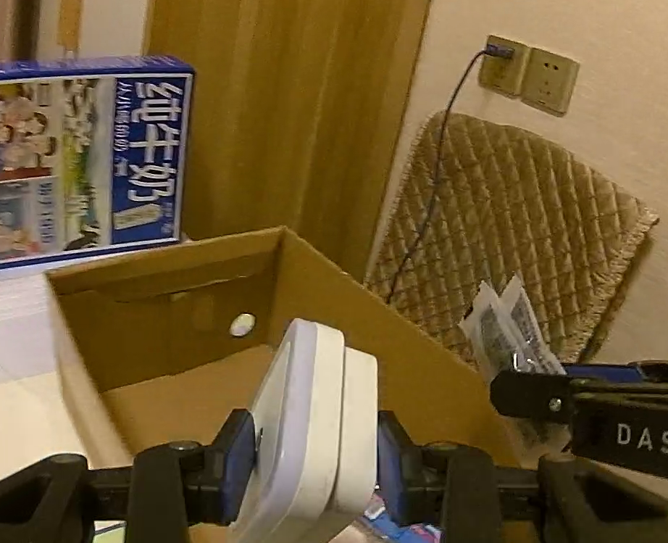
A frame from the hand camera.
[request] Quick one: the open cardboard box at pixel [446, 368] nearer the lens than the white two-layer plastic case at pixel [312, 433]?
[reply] no
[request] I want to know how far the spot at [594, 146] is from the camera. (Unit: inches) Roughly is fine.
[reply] roughly 28 in
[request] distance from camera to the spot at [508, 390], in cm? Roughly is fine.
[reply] roughly 21 cm
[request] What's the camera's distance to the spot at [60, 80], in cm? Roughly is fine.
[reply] roughly 49 cm
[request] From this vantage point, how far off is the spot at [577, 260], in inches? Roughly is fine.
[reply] roughly 28 in
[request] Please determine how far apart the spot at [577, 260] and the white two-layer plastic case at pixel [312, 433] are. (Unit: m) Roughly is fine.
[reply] roughly 0.67 m
